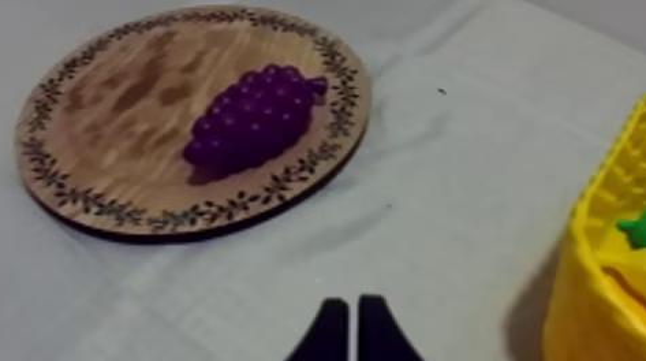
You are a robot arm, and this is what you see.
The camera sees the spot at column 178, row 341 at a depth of twenty-eight centimetres.
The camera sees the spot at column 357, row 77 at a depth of forty-five centimetres.
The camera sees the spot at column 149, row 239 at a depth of thirty-three centimetres.
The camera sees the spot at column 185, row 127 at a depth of forty-one centimetres.
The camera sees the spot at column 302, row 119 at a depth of thirty-nine centimetres.
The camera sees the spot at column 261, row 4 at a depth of fifty-six centimetres.
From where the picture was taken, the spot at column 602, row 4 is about fifty-six centimetres away.
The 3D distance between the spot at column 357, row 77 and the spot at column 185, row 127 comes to fifteen centimetres.
